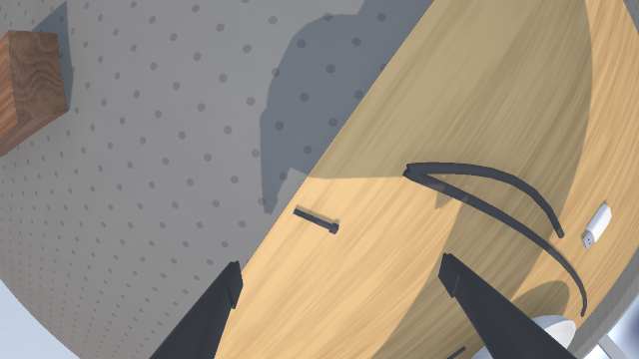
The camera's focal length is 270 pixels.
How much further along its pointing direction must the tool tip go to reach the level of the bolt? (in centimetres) 2.8 cm or so.
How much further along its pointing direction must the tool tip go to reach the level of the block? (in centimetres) 0.7 cm or so.
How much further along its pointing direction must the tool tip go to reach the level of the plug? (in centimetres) 2.6 cm or so.
